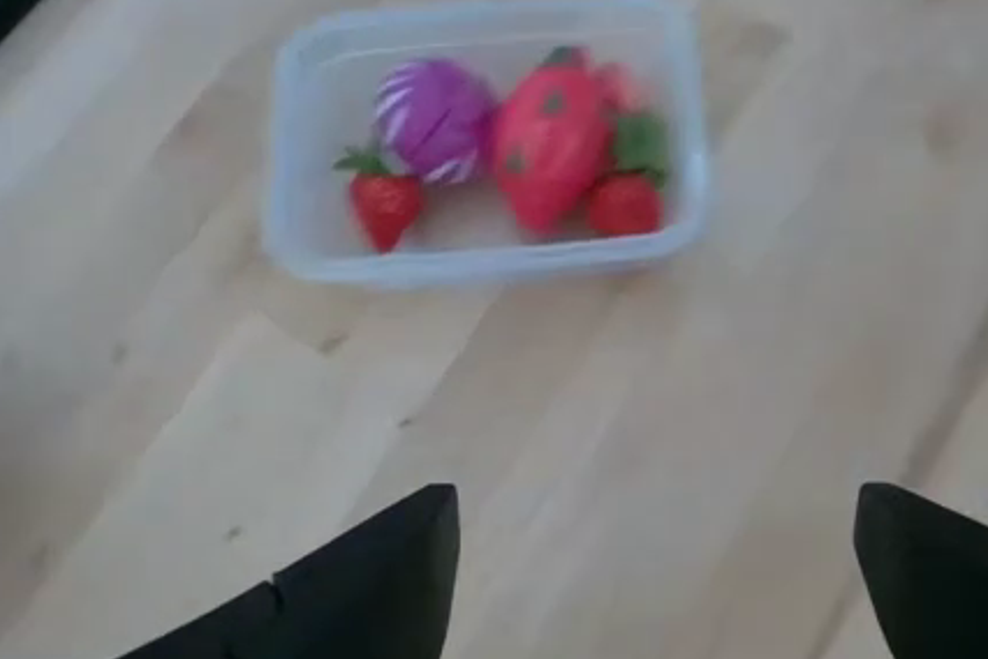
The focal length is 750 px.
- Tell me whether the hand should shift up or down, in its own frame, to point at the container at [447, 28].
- Move up.
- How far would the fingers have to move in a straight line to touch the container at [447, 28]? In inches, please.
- I estimate 11.7 in.
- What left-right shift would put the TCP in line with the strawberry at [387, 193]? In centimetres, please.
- About 10.0 cm left, I think.
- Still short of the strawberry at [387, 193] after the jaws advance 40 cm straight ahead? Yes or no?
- No
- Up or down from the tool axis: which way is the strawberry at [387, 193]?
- Go up.
